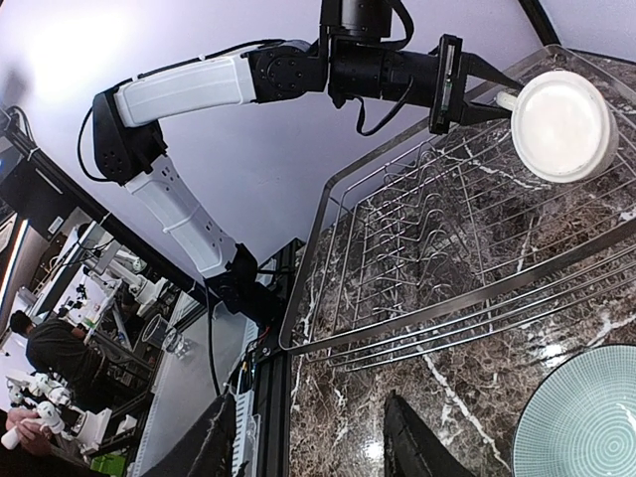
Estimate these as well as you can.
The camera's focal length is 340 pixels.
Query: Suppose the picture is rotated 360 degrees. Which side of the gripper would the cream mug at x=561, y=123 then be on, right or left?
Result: Right.
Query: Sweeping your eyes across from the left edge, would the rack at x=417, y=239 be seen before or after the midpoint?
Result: After.
